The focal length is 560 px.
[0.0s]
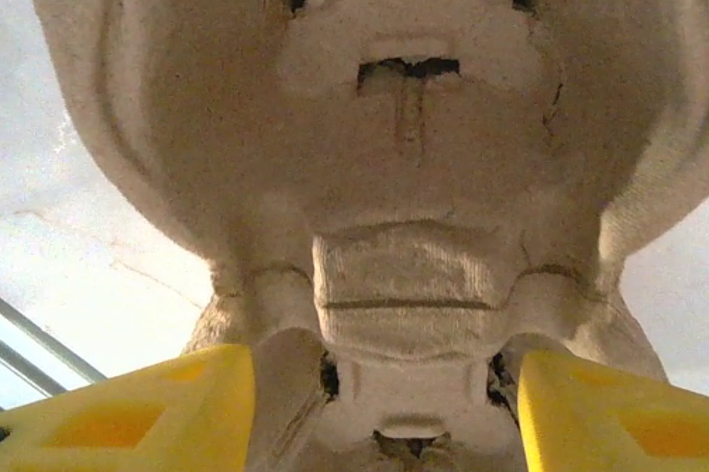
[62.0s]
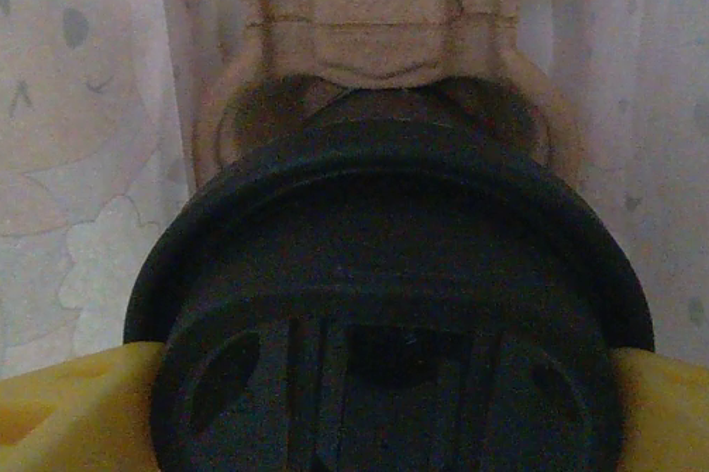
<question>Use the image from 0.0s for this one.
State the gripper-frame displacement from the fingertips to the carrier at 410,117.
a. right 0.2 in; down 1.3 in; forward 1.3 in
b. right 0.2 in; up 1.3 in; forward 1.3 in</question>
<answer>b.</answer>
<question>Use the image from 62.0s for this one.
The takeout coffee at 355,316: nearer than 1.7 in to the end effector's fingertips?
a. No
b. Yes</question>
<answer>b.</answer>
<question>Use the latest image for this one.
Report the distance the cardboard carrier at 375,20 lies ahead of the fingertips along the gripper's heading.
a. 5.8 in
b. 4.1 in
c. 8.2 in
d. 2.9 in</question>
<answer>d.</answer>
